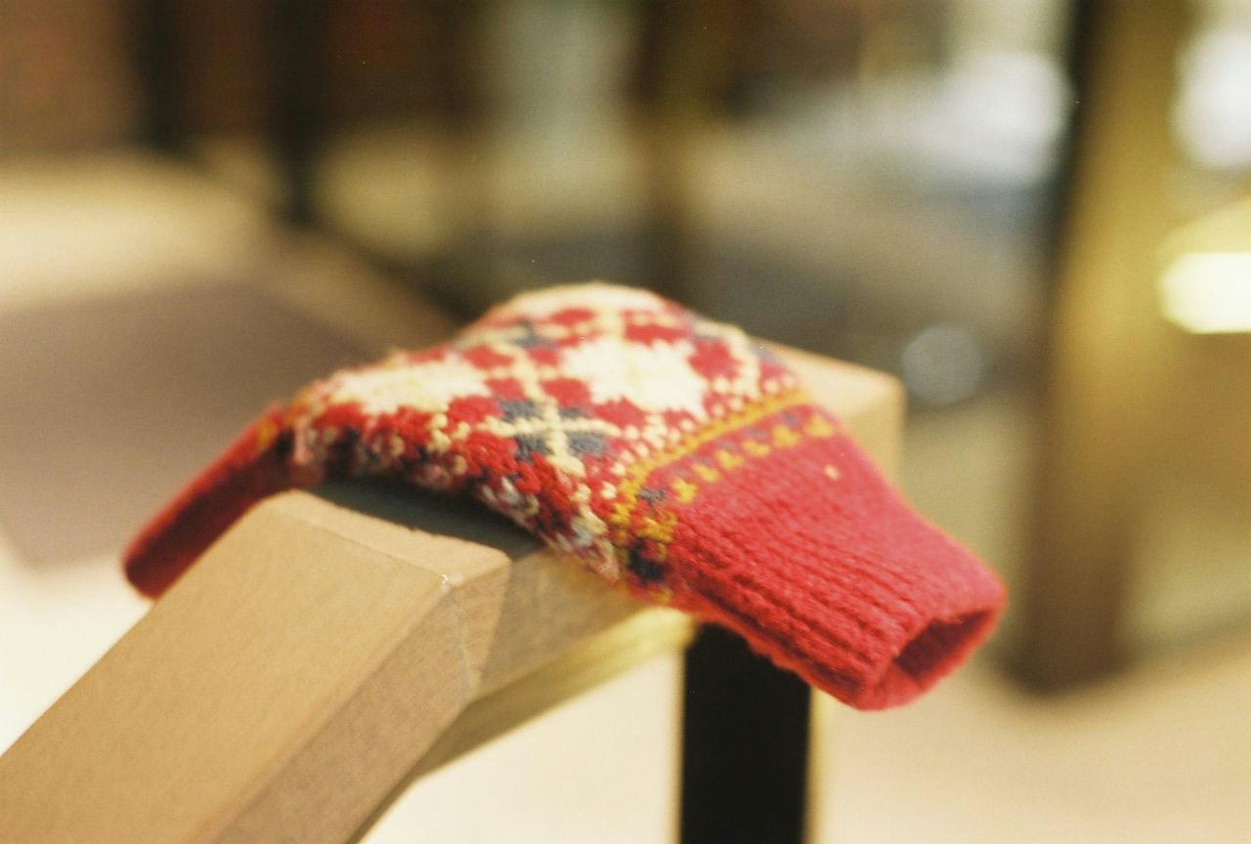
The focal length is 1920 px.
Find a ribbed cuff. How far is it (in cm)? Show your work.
Location: (833, 574)
Edge pixels: (688, 507), (976, 644)
Apparent size = sqrt((976 - 688)^2 + (644 - 507)^2) = 319 px
True size: about 6.0 cm
Depth = focal length * true size / apparent size = 1920 * 6.0 / 319 = 36.1 cm
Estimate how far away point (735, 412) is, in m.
0.388
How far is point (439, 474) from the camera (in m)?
0.366
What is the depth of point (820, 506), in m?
0.375
